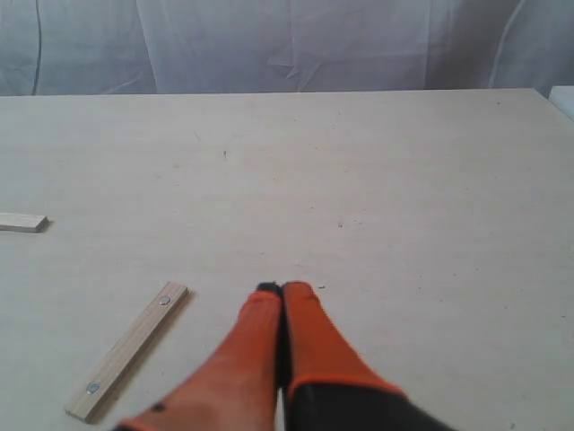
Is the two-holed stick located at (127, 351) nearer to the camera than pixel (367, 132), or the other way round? Should be the two-holed stick located at (127, 351).
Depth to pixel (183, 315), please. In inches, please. It's 13.1 inches away.
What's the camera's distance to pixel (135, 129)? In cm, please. 58.3 centimeters or so.
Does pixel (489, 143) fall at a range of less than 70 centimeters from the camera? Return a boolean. True
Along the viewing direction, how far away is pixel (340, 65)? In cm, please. It's 74.0 centimeters away.
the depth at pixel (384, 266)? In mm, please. About 367 millimeters from the camera.
